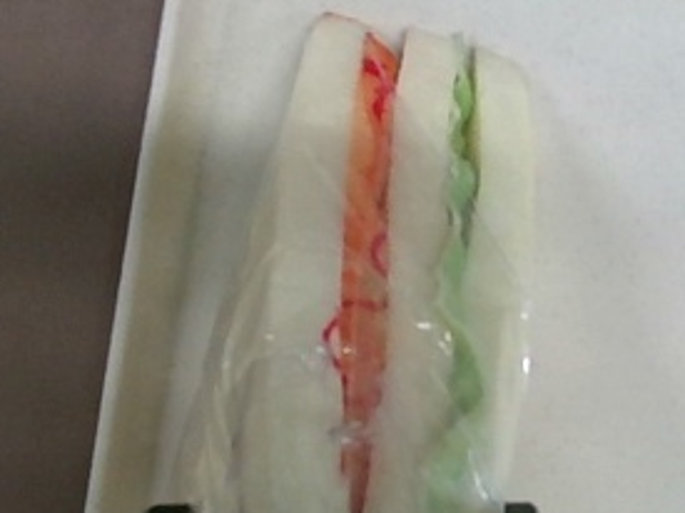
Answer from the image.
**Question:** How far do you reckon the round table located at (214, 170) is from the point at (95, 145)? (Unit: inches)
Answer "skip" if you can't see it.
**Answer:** skip

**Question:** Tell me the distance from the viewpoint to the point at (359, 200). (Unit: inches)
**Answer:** Around 6.8 in.

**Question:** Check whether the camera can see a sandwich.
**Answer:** Yes.

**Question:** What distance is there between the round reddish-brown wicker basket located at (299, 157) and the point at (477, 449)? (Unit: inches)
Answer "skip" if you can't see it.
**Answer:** skip

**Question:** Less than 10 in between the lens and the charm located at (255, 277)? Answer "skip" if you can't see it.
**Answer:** skip

